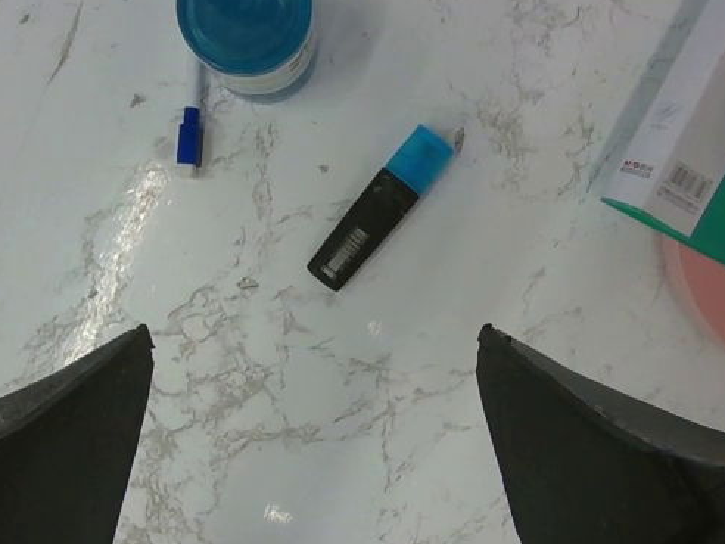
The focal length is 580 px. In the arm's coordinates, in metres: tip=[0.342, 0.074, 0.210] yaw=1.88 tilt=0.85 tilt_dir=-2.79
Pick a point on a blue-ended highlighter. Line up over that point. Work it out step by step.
Blue-ended highlighter: at (426, 154)
Going straight down, the gripper lands at: (330, 294)
Error right in the image ≈ 0.054 m
Error up in the image ≈ 0.079 m
Image right, in the arm's axes = (cos(yaw), sin(yaw)) = (cos(1.88), sin(1.88)) = (-0.304, 0.953)
Image up, in the arm's axes = (-sin(yaw), cos(yaw)) = (-0.953, -0.304)
Move = error right × image right + error up × image up = 0.054 × (-0.304, 0.953) + 0.079 × (-0.953, -0.304) = (-0.092, 0.027) m
Goal = tip + move = (0.342, 0.074) + (-0.092, 0.027) = (0.250, 0.101) m
Length of the move = √((-0.092)² + 0.027²) = 0.096 m
Lined up before moving (within 0.02 m)? 0.096 ≥ 0.02, so no
